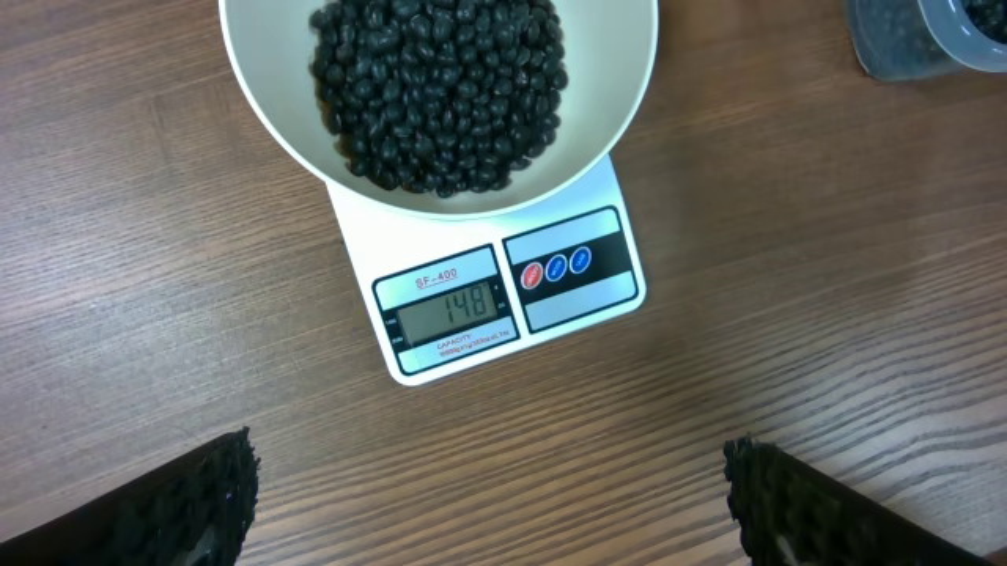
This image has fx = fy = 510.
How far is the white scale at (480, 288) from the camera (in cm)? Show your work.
Real span ≈ 15.1 cm
Edges: (362, 289), (624, 204)
Apparent span = √((624 - 362)² + (289 - 204)²) = 275 px
Depth = focal length × real span / apparent span = 510 × 15.1 / 275 = 28.0 cm
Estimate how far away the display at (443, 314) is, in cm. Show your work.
Real span ≈ 5.1 cm
Edges: (403, 328), (493, 299)
Apparent span = √((493 - 403)² + (328 - 299)²) = 95 px
Depth = focal length × real span / apparent span = 510 × 5.1 / 95 = 27.4 cm
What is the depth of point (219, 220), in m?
0.280
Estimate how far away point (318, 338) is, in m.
0.287
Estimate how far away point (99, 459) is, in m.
0.272
